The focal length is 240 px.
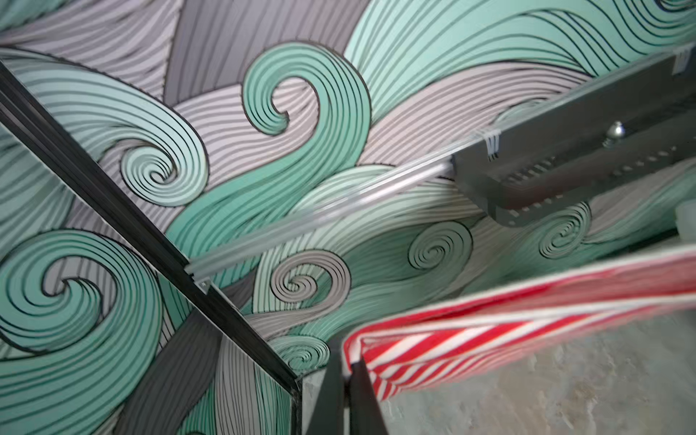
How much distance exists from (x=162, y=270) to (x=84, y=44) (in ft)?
0.932

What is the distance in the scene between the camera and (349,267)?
1.707ft

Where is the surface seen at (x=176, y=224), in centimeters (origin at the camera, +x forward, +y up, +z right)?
(41.7, -0.3, -28.6)

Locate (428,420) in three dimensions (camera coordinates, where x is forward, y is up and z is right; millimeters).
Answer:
(469, -357, 163)

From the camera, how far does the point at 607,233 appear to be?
0.562 meters

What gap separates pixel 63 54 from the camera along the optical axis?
294 mm

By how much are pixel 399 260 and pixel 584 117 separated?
374 millimetres

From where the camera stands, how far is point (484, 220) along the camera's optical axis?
0.504 metres

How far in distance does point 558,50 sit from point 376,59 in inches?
10.91

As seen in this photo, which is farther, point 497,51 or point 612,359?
point 612,359

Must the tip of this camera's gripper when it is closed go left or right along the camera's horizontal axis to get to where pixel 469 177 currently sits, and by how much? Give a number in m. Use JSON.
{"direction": "right", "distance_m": 0.190}

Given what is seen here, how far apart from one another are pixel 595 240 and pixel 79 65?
0.975 metres

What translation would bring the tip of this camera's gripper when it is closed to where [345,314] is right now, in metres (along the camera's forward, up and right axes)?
(0.493, -0.157, 0.003)

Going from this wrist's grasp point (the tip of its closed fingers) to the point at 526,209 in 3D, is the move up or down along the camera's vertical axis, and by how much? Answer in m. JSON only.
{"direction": "up", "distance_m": 0.065}

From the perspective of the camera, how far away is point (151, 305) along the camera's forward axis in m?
0.344

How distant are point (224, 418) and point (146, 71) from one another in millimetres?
489

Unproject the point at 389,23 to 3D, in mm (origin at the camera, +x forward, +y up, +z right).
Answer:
(322, 245, 59)

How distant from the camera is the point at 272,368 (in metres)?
0.557

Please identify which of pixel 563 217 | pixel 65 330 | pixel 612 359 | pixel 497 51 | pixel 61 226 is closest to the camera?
pixel 65 330

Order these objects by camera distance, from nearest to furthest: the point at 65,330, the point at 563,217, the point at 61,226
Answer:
the point at 65,330 → the point at 61,226 → the point at 563,217

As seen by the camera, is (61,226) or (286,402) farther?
(286,402)

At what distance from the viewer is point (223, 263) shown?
1.474 ft

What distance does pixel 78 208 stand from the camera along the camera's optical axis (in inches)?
11.72

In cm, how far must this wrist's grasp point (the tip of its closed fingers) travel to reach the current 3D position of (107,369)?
33.6

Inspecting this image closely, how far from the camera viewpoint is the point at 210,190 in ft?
1.311

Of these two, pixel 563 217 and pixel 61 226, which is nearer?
pixel 61 226

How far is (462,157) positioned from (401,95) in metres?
0.133
